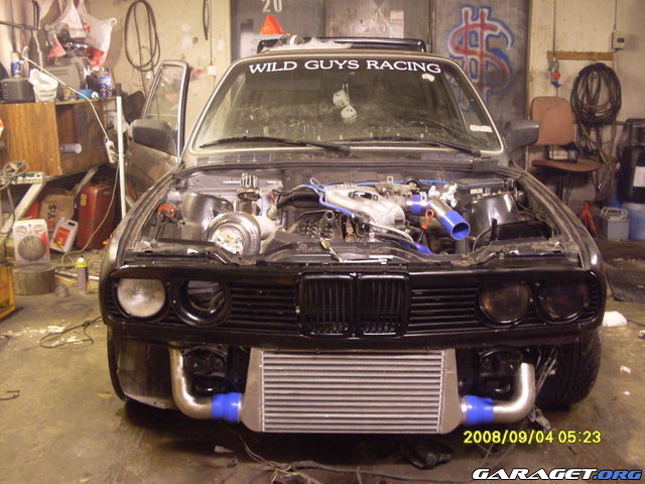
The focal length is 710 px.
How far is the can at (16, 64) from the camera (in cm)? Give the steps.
Edge pixels: (15, 51), (16, 77)
True size: about 19.5 cm
Size in the image = sqrt((16 - 15)^2 + (77 - 51)^2) = 26 px
Depth = focal length * true size / size in the image = 710 * 19.5 / 26 = 532.5 cm
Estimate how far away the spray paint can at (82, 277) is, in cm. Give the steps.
Edge pixels: (81, 256), (83, 293)
True size: about 21.2 cm
Size in the image = sqrt((83 - 81)^2 + (293 - 256)^2) = 37 px
Depth = focal length * true size / size in the image = 710 * 21.2 / 37 = 406.8 cm
